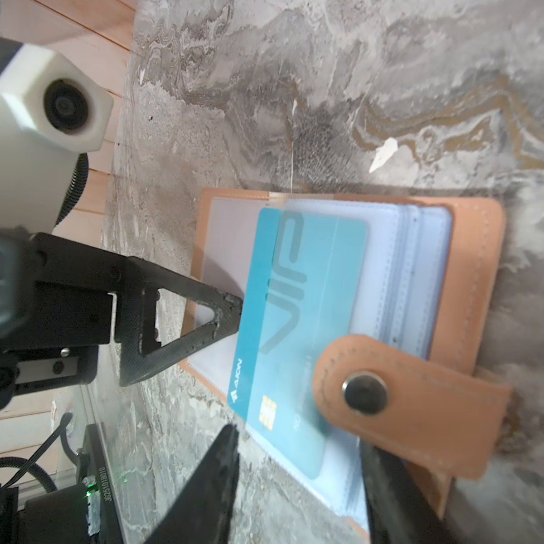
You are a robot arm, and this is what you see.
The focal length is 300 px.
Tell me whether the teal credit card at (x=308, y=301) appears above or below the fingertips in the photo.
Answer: Above.
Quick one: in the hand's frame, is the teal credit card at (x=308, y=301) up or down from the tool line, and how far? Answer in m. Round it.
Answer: 0.03 meters up.
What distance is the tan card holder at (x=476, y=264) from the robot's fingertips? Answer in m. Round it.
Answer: ~0.07 meters.
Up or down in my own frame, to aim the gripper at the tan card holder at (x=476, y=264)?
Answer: Up.
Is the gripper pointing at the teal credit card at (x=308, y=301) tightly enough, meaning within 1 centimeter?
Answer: No.
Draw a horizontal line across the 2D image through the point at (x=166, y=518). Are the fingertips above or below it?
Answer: Above.
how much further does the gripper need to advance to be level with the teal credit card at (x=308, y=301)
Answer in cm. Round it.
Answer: ~3 centimeters.
